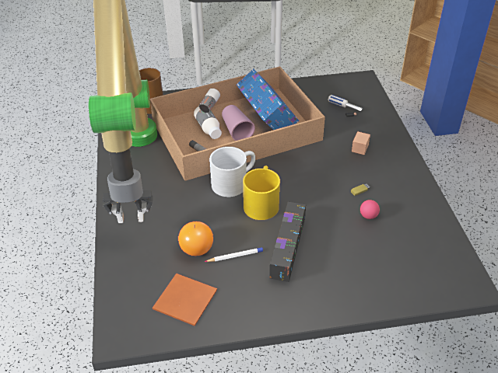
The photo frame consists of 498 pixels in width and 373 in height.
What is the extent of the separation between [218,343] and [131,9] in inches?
111.25

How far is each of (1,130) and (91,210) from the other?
2.349 ft

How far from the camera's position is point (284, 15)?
3522mm

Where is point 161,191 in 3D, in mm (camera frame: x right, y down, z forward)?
(-209, 12, 1481)

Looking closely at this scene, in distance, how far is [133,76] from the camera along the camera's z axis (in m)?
1.449

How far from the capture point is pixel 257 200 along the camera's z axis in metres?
1.369

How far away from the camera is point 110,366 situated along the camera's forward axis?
1.163 m

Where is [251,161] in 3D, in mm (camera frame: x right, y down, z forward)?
(7, -61, 1498)

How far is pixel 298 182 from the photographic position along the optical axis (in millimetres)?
1500

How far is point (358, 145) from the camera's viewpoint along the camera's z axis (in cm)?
155.9

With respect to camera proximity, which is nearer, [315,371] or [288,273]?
[288,273]

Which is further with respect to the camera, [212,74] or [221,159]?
[212,74]

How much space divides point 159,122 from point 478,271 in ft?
2.760

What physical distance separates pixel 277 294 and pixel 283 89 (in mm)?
699

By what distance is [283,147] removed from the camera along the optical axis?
1.573m

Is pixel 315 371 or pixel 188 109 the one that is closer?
pixel 188 109

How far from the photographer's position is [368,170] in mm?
1528
